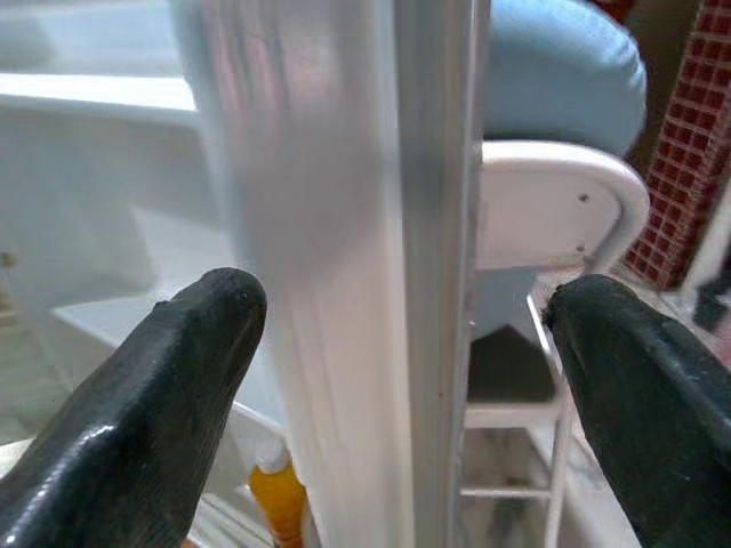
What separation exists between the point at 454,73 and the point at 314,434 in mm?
192

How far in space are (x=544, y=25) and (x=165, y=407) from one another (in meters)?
0.379

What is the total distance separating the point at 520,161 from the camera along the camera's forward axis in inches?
14.42

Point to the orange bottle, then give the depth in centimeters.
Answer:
(279, 504), 44.7 centimeters

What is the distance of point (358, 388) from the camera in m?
0.246

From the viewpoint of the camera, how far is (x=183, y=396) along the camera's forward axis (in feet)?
0.215

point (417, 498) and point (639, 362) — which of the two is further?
point (417, 498)

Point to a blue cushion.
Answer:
(559, 80)

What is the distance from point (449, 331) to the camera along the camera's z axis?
248 millimetres

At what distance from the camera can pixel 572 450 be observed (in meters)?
1.011

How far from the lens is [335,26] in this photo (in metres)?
0.153

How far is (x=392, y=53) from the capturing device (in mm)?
166

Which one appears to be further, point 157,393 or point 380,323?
point 380,323

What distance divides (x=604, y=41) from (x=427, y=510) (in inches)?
15.04

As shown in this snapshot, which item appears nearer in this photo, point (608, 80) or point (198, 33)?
point (198, 33)

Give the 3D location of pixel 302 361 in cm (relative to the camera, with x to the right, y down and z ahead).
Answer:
(-3.0, 4.4, 21.9)

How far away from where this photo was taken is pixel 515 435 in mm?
995

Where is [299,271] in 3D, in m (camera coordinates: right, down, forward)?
(-0.027, 0.001, 0.191)

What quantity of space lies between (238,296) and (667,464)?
7.7 centimetres
